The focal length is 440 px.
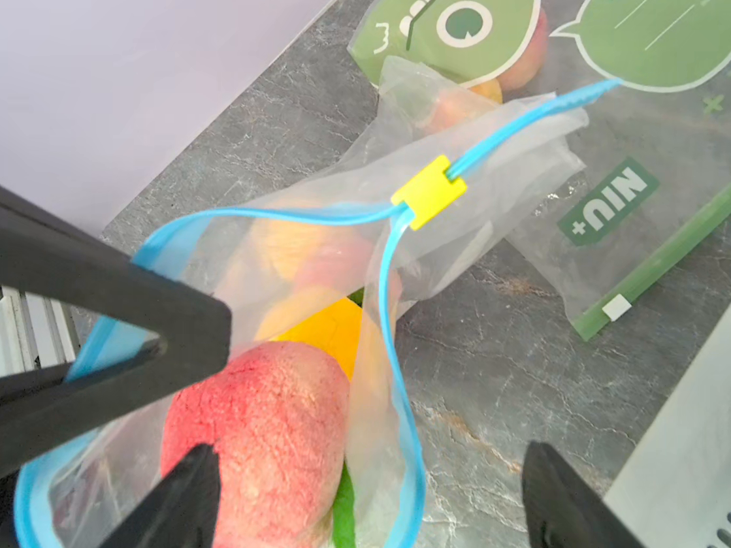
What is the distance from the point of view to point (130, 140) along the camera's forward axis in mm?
536

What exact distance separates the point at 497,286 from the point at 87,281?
0.290m

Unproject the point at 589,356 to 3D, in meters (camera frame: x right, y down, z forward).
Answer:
(0.146, 0.049, 0.293)

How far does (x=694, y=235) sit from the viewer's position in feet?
0.890

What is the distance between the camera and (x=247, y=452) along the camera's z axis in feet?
0.447

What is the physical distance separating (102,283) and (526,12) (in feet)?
1.158

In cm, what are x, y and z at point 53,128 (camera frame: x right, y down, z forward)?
(-35.5, -15.5, 48.6)

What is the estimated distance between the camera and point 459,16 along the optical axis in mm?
340

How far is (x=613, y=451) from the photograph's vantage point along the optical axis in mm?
271

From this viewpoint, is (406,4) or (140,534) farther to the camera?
(406,4)

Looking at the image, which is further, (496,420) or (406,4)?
(406,4)

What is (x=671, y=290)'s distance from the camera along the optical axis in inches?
11.36

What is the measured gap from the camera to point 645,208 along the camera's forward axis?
0.283 m

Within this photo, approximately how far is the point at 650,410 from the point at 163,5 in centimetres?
58.2

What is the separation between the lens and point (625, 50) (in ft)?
0.964

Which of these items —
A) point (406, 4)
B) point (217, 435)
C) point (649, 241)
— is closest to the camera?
point (217, 435)

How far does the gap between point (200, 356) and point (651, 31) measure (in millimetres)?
350

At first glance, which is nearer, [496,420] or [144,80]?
[496,420]

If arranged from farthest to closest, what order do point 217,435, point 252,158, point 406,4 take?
point 252,158, point 406,4, point 217,435

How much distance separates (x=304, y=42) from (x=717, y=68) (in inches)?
17.16

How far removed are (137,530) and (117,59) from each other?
54.8cm

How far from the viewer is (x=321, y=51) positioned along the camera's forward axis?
1.700ft

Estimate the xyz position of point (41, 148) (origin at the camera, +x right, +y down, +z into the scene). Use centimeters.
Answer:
(-37.0, -13.5, 49.0)
